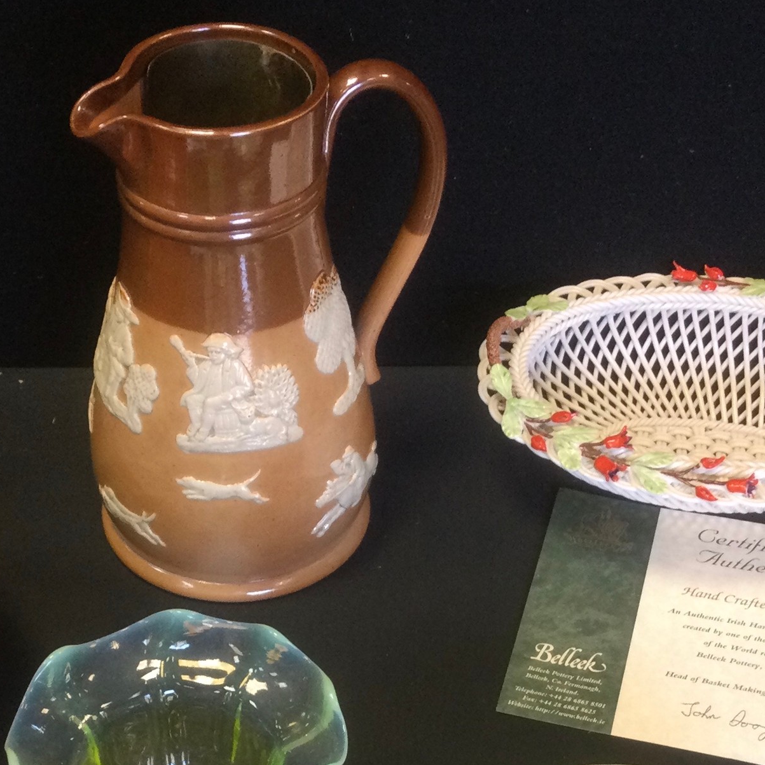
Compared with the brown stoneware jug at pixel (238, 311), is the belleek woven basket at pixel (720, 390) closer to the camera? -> no
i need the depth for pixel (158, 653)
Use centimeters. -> Estimated at 73.5 centimeters.
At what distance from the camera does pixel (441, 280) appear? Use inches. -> I'd estimate 36.8 inches.
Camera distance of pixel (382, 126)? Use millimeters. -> 870 millimeters from the camera.
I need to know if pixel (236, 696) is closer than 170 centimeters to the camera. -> yes
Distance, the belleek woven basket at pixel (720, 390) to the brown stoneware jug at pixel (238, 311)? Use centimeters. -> Somewhere around 26.9 centimeters.
